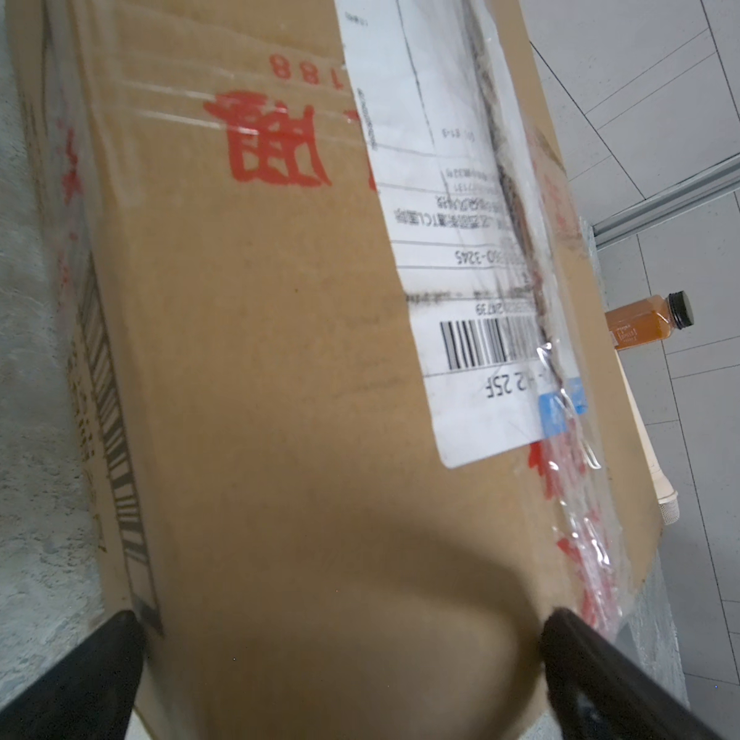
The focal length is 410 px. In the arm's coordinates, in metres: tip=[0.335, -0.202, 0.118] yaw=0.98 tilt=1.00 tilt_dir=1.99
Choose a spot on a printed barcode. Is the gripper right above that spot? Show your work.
Printed barcode: pixel (481, 343)
Where the gripper would land: (336, 634)
Error right in the picture ≈ 0.015 m
Error up in the picture ≈ 0.059 m
Picture right, in the arm's axes = (cos(yaw), sin(yaw)) = (cos(0.98), sin(0.98)) = (0.557, 0.830)
Picture up, in the arm's axes = (-sin(yaw), cos(yaw)) = (-0.830, 0.557)
Move = error right × picture right + error up × picture up = 0.015 × (0.557, 0.830) + 0.059 × (-0.830, 0.557) = (-0.041, 0.045) m
New position = tip + move = (0.335, -0.202) + (-0.041, 0.045) = (0.294, -0.157) m
Length of the move = √((-0.041)² + 0.045²) = 0.061 m
Lined up (within 0.02 m)? 0.061 ≥ 0.02, so no
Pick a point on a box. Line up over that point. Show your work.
Box: pixel (338, 579)
Where the gripper would land: (336, 634)
Error right in the picture ≈ -0.021 m
Error up in the picture ≈ 0.013 m
Picture right, in the arm's axes = (cos(yaw), sin(yaw)) = (cos(0.98), sin(0.98)) = (0.557, 0.830)
Picture up, in the arm's axes = (-sin(yaw), cos(yaw)) = (-0.830, 0.557)
Move = error right × picture right + error up × picture up = -0.021 × (0.557, 0.830) + 0.013 × (-0.830, 0.557) = (-0.022, -0.010) m
New position = tip + move = (0.335, -0.202) + (-0.022, -0.010) = (0.313, -0.212) m
Length of the move = √((-0.022)² + (-0.010)²) = 0.024 m
Lined up to begin with (within 0.02 m)? 0.024 ≥ 0.02, so no
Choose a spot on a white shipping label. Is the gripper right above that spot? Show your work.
White shipping label: pixel (407, 50)
Where the gripper would land: (336, 634)
Error right in the picture ≈ -0.007 m, ignoring height (the point only appears right of the landing spot because of the viewpoint)
Error up in the picture ≈ 0.127 m
Picture right, in the arm's axes = (cos(yaw), sin(yaw)) = (cos(0.98), sin(0.98)) = (0.557, 0.830)
Picture up, in the arm's axes = (-sin(yaw), cos(yaw)) = (-0.830, 0.557)
Move = error right × picture right + error up × picture up = -0.007 × (0.557, 0.830) + 0.127 × (-0.830, 0.557) = (-0.109, 0.065) m
New position = tip + move = (0.335, -0.202) + (-0.109, 0.065) = (0.226, -0.137) m
Length of the move = √((-0.109)² + 0.065²) = 0.127 m
Lined up (within 0.02 m)? 0.127 ≥ 0.02, so no
